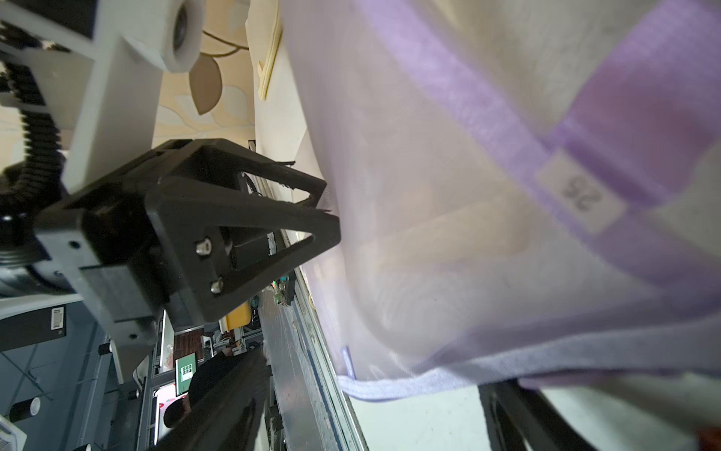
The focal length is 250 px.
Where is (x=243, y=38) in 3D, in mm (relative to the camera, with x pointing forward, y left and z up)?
(541, 264, 366)

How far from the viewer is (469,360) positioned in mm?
97

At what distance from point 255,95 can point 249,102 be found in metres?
0.130

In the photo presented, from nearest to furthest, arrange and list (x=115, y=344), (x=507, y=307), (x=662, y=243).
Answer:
(x=662, y=243), (x=507, y=307), (x=115, y=344)

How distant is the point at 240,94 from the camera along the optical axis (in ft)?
1.961

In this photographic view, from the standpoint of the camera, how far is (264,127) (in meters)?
0.457

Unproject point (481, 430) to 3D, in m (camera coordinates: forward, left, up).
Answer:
(0.107, -0.049, -0.083)

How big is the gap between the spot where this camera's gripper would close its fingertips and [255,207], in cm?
8.6

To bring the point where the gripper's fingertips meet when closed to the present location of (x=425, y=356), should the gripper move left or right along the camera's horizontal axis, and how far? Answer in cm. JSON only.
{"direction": "right", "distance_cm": 2.7}

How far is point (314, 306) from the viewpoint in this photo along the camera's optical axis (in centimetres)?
30.7

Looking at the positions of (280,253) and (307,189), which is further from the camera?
(307,189)

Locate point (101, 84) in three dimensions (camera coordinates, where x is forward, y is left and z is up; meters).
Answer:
(0.105, 0.110, 0.053)

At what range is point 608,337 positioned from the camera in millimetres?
63

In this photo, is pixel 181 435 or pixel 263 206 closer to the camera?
pixel 181 435

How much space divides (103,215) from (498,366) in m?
0.156

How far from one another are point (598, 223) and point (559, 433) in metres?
0.049

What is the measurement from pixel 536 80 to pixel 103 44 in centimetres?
16.1

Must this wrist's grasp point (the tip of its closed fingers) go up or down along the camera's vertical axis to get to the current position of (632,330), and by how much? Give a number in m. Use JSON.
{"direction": "up", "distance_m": 0.027}

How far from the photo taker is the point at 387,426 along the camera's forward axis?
17.9cm

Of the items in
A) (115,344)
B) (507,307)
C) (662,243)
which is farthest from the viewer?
(115,344)

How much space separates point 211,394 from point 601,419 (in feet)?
0.362

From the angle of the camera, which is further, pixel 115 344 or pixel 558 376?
pixel 115 344

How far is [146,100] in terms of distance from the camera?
0.128m

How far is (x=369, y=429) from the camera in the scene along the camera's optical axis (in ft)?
0.682

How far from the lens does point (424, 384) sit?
4.85 inches

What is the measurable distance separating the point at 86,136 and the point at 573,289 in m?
0.189

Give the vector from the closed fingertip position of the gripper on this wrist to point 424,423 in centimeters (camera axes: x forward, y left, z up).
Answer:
(4.6, -3.2, -5.5)
